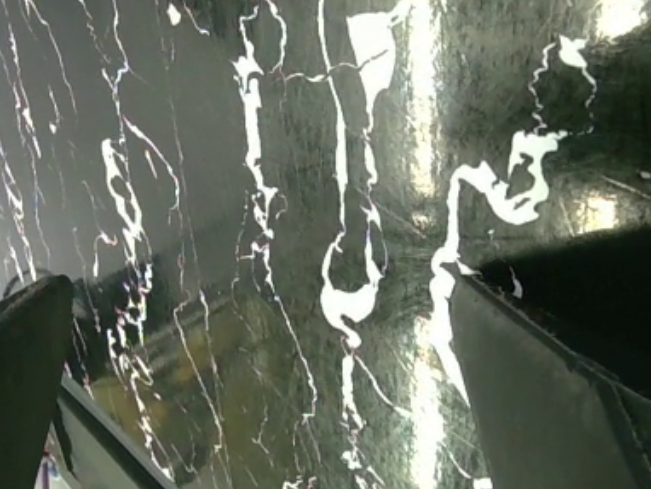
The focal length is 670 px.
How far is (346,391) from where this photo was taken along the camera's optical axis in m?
0.207

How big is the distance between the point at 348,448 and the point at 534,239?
0.366 ft

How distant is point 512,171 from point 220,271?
0.422ft

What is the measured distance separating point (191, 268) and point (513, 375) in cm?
15.9

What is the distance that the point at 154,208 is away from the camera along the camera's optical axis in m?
0.256

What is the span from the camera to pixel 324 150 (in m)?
0.171

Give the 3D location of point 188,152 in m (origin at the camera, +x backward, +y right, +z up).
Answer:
(-0.221, -0.046, 0.031)

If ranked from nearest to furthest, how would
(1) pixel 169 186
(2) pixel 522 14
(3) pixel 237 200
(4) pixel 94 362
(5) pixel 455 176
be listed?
(2) pixel 522 14
(5) pixel 455 176
(3) pixel 237 200
(1) pixel 169 186
(4) pixel 94 362

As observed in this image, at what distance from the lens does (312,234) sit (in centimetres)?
18.9

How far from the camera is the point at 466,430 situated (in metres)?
0.175

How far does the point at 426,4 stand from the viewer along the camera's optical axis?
0.433 feet

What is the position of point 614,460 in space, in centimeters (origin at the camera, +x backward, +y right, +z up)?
(-8.6, 3.5, -2.6)

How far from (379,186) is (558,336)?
0.065 metres

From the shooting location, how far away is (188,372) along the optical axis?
0.292m

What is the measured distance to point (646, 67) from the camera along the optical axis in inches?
4.28

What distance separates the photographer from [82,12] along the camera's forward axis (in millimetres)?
239

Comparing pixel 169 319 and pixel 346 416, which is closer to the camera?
pixel 346 416

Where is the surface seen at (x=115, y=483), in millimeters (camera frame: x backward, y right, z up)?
(-456, -145, -163)

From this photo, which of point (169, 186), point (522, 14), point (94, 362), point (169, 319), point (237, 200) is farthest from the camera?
point (94, 362)

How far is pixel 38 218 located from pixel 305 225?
0.244m

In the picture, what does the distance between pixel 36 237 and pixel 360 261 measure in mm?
281

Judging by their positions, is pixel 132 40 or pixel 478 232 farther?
pixel 132 40

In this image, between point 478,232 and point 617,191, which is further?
point 478,232
